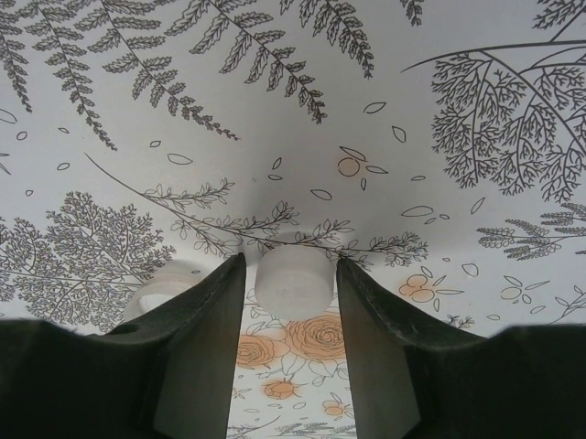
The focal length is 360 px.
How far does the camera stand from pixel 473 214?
13.2 cm

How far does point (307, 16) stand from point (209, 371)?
0.316 ft

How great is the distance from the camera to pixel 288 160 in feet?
0.41

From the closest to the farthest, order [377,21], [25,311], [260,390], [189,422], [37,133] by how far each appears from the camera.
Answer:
[189,422], [377,21], [37,133], [25,311], [260,390]

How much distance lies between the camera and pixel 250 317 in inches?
6.76

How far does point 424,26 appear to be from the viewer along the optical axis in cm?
9.8

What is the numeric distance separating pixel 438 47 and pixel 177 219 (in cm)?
10.7

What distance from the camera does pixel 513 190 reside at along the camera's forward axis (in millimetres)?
125

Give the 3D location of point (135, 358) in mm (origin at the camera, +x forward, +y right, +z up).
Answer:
(47, -21, -19)

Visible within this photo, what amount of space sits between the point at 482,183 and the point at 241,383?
0.17 m

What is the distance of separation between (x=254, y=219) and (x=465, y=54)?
8.8 centimetres

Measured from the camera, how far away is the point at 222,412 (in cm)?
10.3

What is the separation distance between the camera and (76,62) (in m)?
0.11

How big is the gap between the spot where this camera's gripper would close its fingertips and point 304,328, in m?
0.04

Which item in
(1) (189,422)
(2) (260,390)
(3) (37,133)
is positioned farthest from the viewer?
(2) (260,390)

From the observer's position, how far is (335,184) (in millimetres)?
128

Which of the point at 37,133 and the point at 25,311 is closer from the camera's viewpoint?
the point at 37,133

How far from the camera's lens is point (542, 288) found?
151 mm

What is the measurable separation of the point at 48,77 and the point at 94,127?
0.02 m

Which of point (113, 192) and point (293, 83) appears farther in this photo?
point (113, 192)

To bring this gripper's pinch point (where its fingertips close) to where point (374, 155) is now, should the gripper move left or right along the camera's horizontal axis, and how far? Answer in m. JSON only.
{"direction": "right", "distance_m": 0.028}

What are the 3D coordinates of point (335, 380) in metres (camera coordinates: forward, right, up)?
(0.199, 0.023, -0.091)

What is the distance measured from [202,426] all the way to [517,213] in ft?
0.41

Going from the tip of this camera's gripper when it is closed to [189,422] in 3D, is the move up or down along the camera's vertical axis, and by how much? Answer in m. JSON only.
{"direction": "down", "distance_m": 0.025}

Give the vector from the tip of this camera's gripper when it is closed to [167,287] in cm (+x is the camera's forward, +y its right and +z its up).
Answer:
(0.8, -5.4, -1.1)

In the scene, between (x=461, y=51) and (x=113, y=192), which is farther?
(x=113, y=192)

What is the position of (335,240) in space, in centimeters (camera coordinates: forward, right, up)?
(14.2, 1.6, -0.9)
